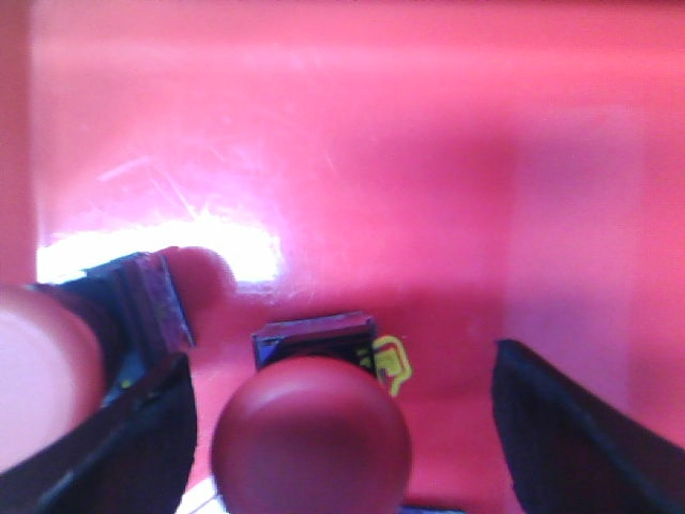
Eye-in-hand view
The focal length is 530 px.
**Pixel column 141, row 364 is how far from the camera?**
133 mm

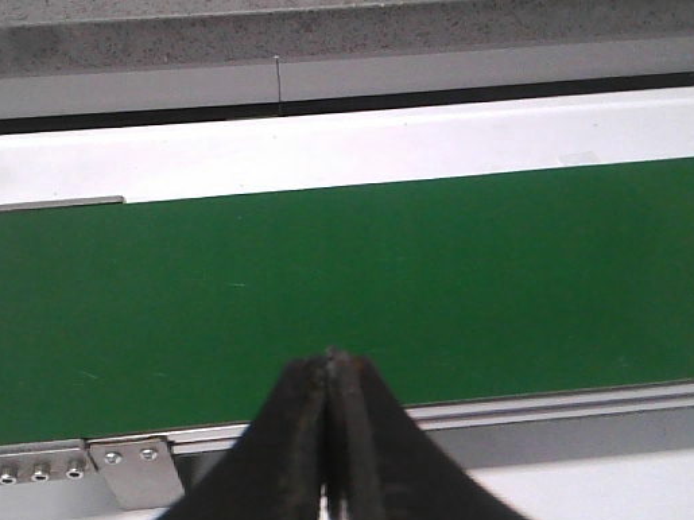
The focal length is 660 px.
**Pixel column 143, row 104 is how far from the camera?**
534 mm

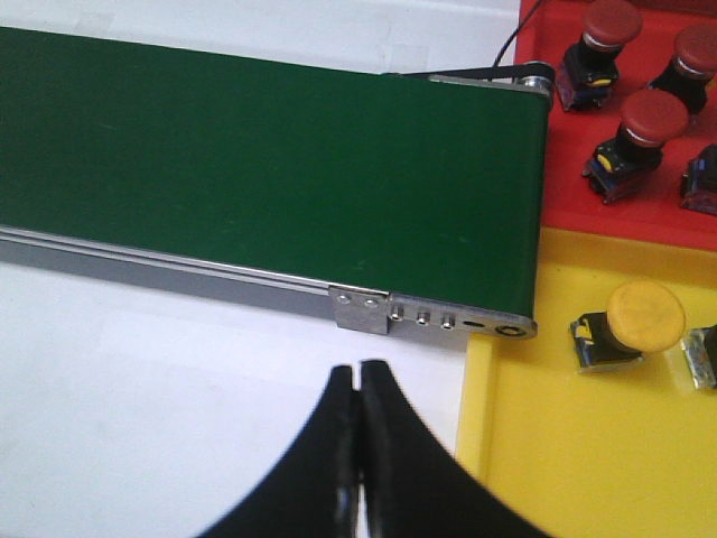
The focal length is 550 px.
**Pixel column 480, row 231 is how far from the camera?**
313 mm

